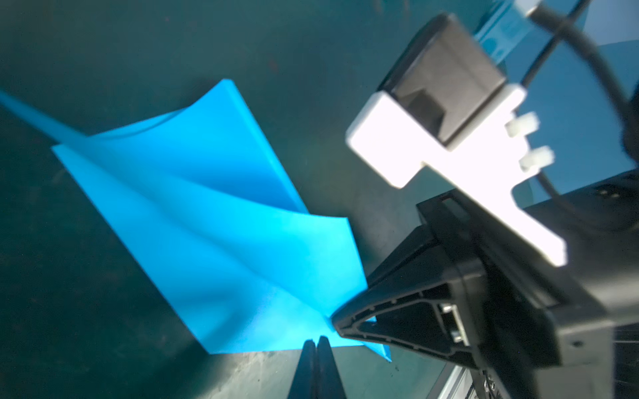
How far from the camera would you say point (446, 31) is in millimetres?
73

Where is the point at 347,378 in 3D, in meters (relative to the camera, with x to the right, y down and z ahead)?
(0.022, 0.111, 0.156)

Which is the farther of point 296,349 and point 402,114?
point 296,349

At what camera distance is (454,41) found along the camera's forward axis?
7.3cm

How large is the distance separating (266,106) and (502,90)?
0.109m

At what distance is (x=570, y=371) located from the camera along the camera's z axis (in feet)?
0.247

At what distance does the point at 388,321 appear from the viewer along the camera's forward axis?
0.433 feet

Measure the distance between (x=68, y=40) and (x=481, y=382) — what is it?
0.395 metres

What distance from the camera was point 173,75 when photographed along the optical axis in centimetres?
10.6

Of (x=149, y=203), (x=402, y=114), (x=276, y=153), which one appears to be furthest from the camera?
(x=276, y=153)

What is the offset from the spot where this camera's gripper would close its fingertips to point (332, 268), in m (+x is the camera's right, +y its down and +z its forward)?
(0.010, -0.019, 0.035)

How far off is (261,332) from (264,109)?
0.117 m

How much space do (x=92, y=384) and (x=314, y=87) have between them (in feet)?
0.579

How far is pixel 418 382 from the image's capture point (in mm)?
198

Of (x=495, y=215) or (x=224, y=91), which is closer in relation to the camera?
(x=495, y=215)

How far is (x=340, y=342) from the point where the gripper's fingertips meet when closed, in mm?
65

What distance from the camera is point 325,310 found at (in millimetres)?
139

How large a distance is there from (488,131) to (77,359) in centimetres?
17.1

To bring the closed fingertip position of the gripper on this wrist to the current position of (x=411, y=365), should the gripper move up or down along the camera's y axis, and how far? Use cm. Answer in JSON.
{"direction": "down", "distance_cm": 7.6}

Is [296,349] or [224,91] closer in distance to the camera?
[224,91]

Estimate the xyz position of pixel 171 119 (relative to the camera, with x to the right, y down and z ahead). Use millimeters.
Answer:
(-66, -38, 101)

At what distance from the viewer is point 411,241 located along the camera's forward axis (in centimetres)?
13.0

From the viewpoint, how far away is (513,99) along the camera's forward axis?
0.076 meters

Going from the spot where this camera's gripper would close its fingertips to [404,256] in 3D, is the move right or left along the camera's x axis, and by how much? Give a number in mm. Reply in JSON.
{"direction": "right", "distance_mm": 50}

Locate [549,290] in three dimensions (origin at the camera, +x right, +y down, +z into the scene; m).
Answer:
(0.086, 0.028, 0.083)

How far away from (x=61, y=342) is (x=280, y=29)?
0.577ft

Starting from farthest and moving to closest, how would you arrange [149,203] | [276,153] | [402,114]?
[276,153] → [149,203] → [402,114]
